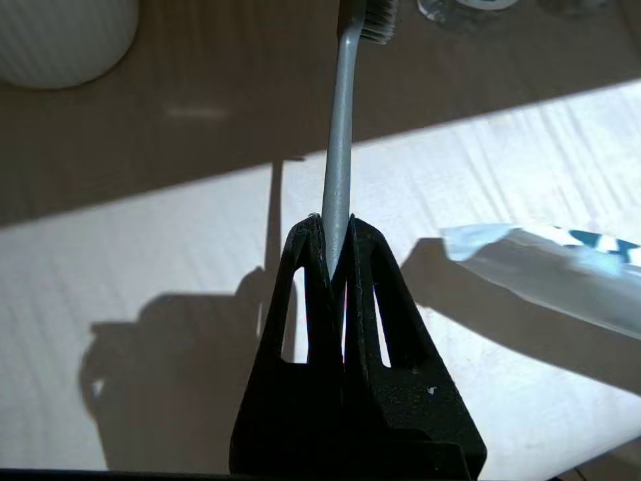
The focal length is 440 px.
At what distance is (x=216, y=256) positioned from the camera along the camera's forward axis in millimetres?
211

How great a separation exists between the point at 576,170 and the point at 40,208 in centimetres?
29.8

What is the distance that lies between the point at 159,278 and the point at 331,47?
0.530 ft

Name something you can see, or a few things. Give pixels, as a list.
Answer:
- slim grey toothbrush (339,133)

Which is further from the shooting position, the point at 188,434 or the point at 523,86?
the point at 523,86

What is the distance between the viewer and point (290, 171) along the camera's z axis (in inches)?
9.05

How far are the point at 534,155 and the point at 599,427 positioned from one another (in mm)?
155

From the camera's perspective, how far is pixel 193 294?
0.671ft

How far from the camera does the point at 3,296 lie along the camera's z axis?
18.5 centimetres

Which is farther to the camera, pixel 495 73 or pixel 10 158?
pixel 495 73

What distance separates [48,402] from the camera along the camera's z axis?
0.592 feet

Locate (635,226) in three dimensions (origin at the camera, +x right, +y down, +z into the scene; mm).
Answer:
(190, -9, 272)

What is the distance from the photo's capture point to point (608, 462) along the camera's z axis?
0.811ft

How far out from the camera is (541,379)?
0.237m

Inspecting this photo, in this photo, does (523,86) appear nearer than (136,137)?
No

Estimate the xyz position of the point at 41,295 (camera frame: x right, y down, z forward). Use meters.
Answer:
(-0.127, 0.025, 0.189)

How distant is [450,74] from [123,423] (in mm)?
258

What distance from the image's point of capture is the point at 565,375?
0.788 feet
